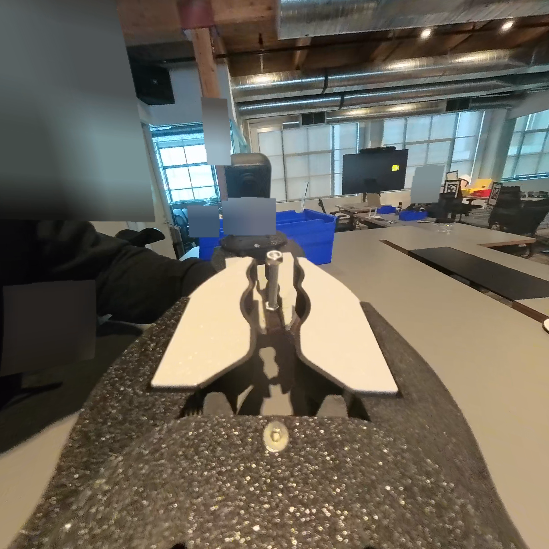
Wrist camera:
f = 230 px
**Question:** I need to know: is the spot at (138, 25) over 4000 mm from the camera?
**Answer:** no

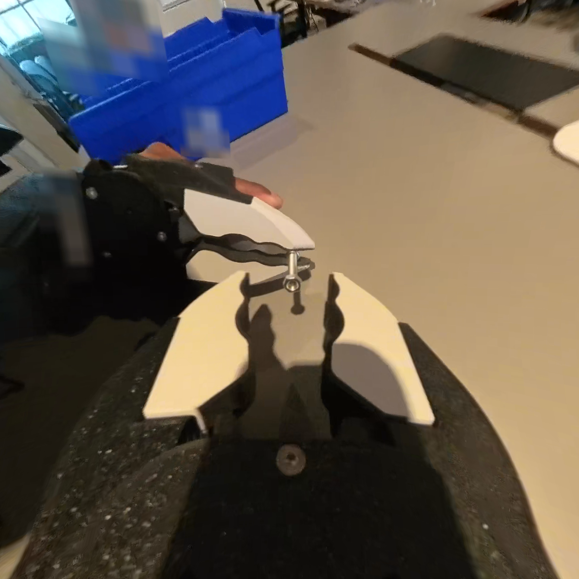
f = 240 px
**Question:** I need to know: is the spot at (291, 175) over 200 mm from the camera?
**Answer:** yes

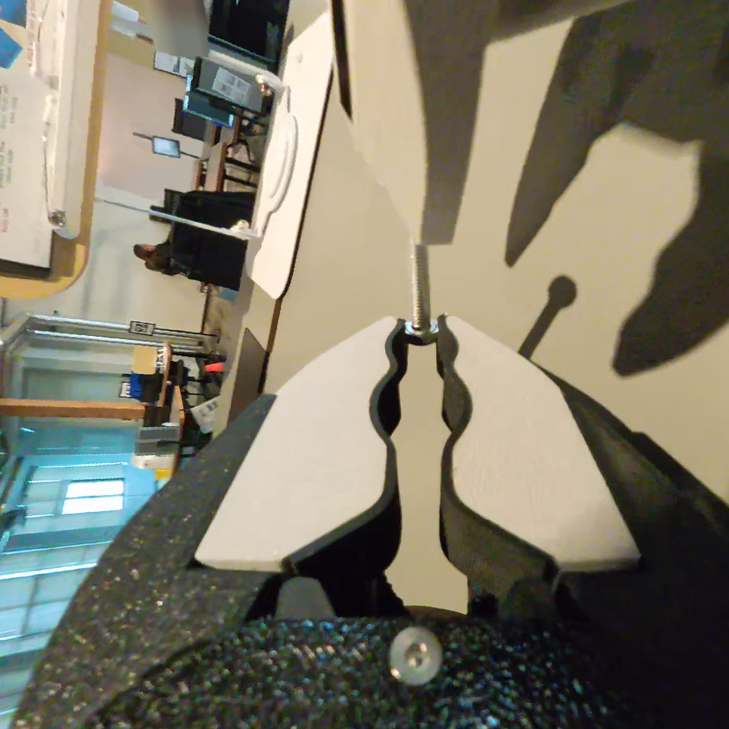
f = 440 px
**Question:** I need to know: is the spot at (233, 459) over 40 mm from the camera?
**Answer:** yes

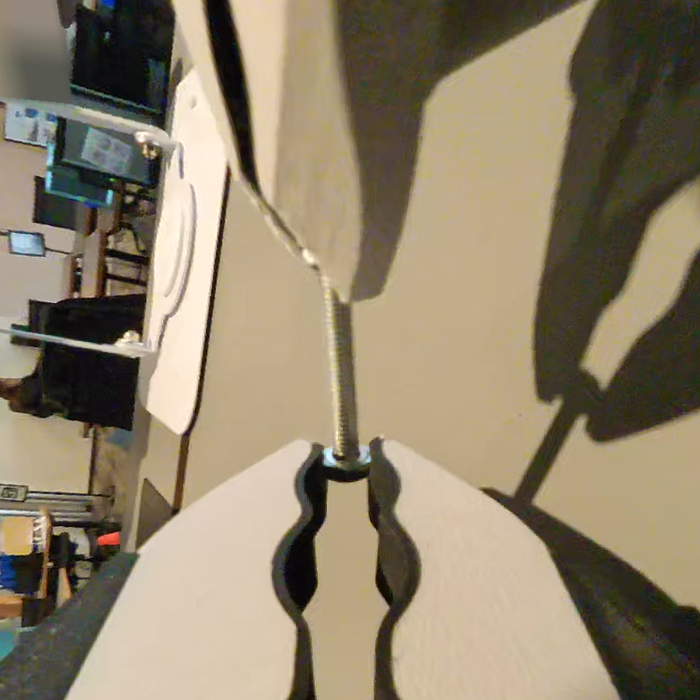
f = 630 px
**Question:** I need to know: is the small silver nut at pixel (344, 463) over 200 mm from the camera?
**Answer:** no

